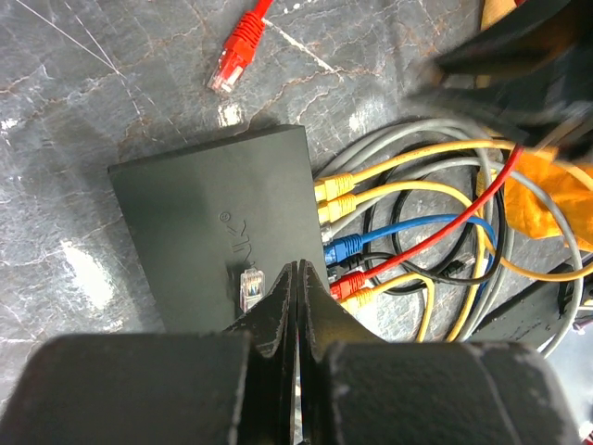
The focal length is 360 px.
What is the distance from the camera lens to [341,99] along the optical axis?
0.235 m

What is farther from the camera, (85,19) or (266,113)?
(266,113)

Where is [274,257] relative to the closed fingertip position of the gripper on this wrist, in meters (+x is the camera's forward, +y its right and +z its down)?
(0.059, -0.014, 0.001)

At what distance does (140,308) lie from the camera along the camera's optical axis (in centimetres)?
21.0

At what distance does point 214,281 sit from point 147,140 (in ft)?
0.264

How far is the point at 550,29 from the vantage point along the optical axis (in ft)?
0.466

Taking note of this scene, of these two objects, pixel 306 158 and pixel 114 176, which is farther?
pixel 306 158

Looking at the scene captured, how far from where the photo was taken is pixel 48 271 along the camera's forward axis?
18.0cm

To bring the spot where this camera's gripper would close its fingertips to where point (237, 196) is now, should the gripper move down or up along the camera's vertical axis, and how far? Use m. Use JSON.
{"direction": "up", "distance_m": 0.033}

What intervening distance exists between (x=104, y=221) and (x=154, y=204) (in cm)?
3.8

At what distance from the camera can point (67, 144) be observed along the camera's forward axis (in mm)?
168

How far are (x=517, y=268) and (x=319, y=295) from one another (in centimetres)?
33.3

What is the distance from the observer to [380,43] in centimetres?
23.6

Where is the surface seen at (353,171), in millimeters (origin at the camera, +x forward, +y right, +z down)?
(250, 35, -36)

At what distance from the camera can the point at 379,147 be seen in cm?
24.8

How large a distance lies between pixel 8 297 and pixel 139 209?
0.264 feet

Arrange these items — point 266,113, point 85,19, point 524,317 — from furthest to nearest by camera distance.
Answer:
point 524,317 > point 266,113 > point 85,19

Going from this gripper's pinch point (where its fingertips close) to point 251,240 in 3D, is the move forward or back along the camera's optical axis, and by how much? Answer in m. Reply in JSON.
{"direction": "forward", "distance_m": 0.049}

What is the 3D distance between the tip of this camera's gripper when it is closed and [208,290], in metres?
0.067

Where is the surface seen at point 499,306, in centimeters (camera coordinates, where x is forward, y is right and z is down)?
(44.3, 24.3, 10.1)

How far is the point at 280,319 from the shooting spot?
0.089 m

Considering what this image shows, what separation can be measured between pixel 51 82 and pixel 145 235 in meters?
0.078

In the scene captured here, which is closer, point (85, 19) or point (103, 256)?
point (85, 19)

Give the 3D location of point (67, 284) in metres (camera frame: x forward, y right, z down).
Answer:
(0.186, -0.122, 0.031)

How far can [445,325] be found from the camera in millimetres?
381

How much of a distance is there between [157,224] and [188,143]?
0.164 feet

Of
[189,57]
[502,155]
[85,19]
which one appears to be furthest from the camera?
[502,155]
